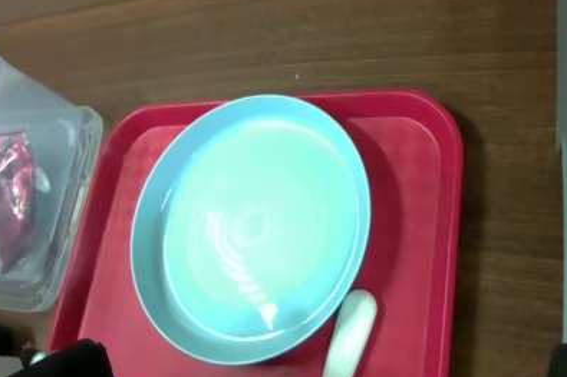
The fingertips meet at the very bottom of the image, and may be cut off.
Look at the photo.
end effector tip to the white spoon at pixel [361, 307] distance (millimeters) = 186
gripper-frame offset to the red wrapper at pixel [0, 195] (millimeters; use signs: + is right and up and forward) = -290, -100, 298
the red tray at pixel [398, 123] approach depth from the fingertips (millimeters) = 230
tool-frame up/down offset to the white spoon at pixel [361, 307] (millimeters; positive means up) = -105
